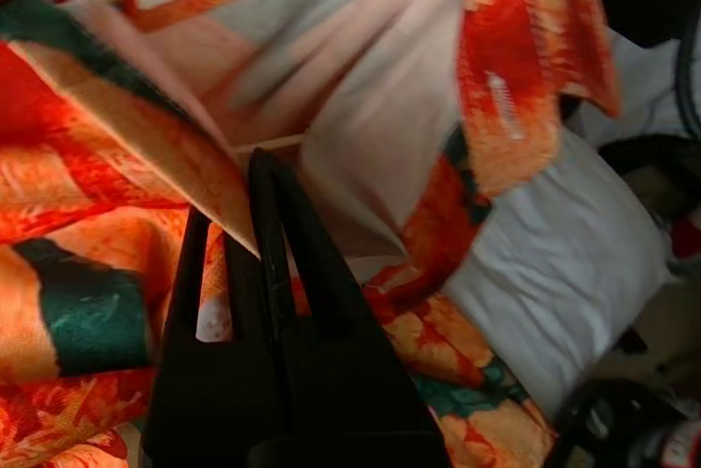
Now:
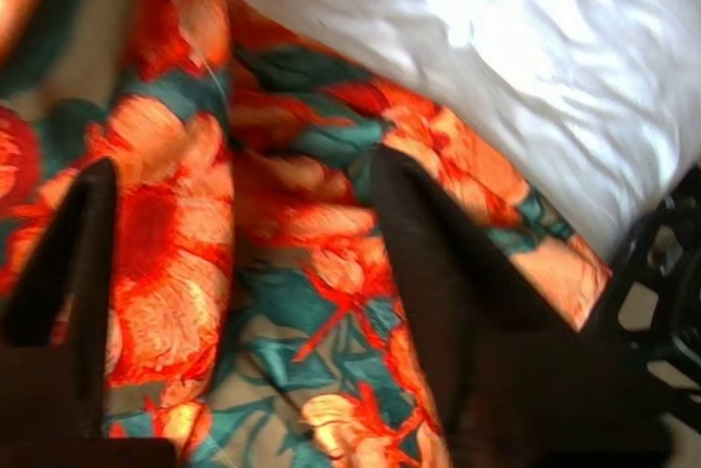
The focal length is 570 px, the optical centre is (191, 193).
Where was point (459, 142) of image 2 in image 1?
[438, 311]
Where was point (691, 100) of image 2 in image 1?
[619, 285]
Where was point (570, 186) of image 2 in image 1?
[525, 354]
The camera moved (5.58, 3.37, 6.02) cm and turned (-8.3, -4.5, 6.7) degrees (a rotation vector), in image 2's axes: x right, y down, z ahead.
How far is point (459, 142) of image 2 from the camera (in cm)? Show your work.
Same point in image 1: (438, 311)
Lens distortion: small
Without the rotation = (438, 311) rotated by (8.3, 4.5, -6.7) degrees = (496, 197)
Shift in y = 197 - 142 = 55 px
Pixels from centre = 197 - 193 = 4 px
Depth = (focal length * move down - pixels from centre * move ahead) / shift = (570 * 3.37 - 4 * 6.02) / 55 = (1920.9 - 24.08) / 55 = 1896.82 / 55 = 34.5 cm
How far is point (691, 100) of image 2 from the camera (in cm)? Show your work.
Same point in image 1: (619, 285)
Lens distortion: too large to triangulate
Depth ≈ 42.4 cm
